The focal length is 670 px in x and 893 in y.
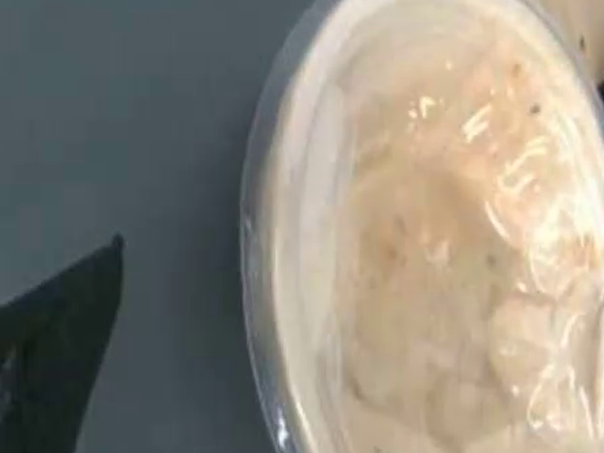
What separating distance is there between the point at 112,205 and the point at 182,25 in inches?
1.90

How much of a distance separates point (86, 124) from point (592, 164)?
0.18 m

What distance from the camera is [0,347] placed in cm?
9.4

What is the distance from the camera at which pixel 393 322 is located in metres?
0.23

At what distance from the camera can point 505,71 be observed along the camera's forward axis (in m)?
0.22

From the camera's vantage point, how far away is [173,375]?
200 mm

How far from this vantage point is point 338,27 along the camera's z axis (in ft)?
0.54

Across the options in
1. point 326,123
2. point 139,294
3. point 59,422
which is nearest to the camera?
point 59,422

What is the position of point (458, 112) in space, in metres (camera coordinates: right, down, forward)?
(0.051, -0.027, 0.218)

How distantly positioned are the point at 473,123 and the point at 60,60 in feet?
0.42

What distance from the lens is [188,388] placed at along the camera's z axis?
0.665ft

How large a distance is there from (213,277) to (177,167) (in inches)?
1.10

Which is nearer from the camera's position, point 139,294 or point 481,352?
point 139,294

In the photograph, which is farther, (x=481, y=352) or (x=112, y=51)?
(x=481, y=352)

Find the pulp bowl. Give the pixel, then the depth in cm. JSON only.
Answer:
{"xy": [441, 296], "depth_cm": 23.8}

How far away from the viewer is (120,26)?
0.632 ft

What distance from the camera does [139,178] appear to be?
0.19 metres

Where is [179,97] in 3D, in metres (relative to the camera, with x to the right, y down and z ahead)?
(-0.037, -0.029, 0.205)
